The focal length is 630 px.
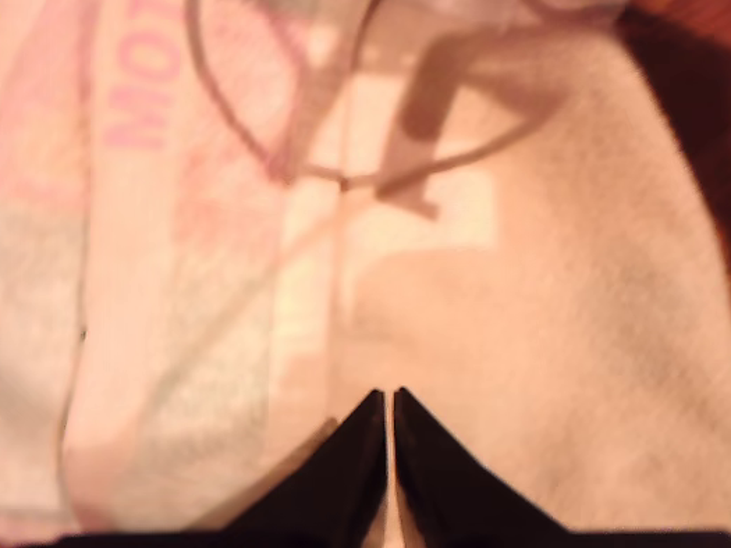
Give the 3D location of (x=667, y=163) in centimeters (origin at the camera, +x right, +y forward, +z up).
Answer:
(9.3, 19.3, 3.4)

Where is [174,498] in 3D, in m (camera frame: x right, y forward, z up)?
(-0.046, 0.152, -0.054)

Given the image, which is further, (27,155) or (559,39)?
(559,39)

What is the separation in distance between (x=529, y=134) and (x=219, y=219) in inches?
3.92

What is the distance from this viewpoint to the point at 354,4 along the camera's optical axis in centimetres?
18.4

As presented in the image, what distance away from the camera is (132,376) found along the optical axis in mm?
153

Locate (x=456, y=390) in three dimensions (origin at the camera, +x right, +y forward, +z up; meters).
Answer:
(0.025, 0.170, -0.032)

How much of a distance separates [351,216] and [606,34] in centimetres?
11.0

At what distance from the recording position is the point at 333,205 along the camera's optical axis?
173mm

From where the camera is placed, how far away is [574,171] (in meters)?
0.194

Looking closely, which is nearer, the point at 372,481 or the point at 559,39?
the point at 372,481

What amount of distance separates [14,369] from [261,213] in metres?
0.069

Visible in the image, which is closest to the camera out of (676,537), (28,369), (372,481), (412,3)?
(676,537)

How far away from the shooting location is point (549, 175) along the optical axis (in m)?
0.194

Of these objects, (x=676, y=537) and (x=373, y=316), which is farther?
(x=373, y=316)

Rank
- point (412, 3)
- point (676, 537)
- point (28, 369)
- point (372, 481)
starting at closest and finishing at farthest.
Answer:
1. point (676, 537)
2. point (372, 481)
3. point (28, 369)
4. point (412, 3)

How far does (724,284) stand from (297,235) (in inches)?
5.08

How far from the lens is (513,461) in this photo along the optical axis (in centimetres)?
16.9

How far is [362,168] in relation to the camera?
0.590 ft

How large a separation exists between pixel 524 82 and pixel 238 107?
3.51 inches

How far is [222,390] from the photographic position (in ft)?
0.516

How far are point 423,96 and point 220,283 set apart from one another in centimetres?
8.4

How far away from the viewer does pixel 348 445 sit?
104 mm
